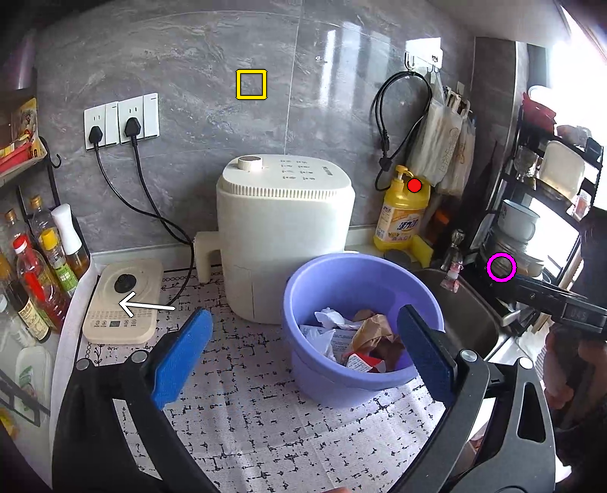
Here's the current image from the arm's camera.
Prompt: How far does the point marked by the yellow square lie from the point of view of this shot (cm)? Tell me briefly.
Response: Close to 36.2 centimetres.

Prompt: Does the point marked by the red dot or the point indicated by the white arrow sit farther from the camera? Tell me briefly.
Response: The point marked by the red dot, it's more distant.

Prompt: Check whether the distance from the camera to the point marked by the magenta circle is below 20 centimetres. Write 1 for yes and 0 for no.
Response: 0

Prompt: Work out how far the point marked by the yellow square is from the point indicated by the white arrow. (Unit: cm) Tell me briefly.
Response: The distance is about 49.4 centimetres.

